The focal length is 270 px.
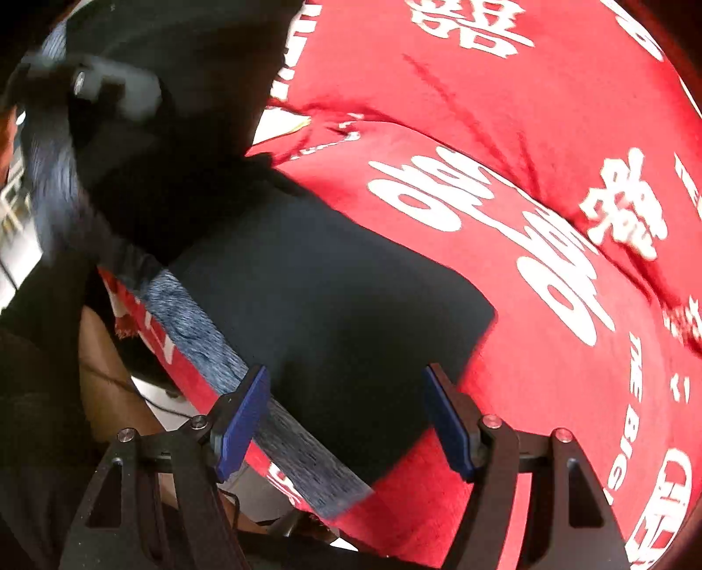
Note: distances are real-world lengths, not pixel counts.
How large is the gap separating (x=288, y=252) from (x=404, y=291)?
0.095m

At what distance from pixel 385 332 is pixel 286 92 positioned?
1.978 ft

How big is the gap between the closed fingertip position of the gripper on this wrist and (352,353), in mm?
42

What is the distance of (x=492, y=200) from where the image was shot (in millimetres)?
341

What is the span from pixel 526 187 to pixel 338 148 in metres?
0.346

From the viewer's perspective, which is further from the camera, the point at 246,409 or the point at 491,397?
the point at 491,397

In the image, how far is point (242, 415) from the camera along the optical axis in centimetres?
8.0

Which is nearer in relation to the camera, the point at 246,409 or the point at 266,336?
the point at 246,409

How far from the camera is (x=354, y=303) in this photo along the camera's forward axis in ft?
0.612

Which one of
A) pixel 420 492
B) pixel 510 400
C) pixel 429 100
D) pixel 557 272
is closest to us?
pixel 420 492

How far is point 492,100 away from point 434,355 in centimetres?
41.8

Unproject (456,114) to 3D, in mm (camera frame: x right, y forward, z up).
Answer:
(189, 350, 312)

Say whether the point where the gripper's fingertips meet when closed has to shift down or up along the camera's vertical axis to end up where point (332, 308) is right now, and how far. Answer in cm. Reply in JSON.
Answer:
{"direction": "up", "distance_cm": 3.0}

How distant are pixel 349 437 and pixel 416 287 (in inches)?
4.51

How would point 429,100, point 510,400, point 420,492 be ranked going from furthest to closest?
point 429,100 > point 510,400 > point 420,492

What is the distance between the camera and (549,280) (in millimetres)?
244

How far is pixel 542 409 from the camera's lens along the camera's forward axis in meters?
0.162

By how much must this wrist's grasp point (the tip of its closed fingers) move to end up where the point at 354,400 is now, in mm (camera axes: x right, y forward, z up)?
(5, 27, -26)

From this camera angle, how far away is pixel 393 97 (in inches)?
15.48

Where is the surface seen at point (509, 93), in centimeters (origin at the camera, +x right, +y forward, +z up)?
(26.1, 27.3, 32.5)

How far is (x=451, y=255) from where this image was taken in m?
0.252

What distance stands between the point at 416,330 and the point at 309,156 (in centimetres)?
38.0

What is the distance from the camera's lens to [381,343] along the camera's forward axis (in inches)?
6.84

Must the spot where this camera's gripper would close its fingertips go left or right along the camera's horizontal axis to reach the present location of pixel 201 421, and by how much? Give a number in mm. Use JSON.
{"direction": "left", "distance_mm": 46}

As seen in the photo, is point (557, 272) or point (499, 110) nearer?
point (557, 272)

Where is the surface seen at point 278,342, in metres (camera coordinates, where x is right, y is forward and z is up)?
(-0.044, 0.174, -0.029)

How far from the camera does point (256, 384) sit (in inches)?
3.78
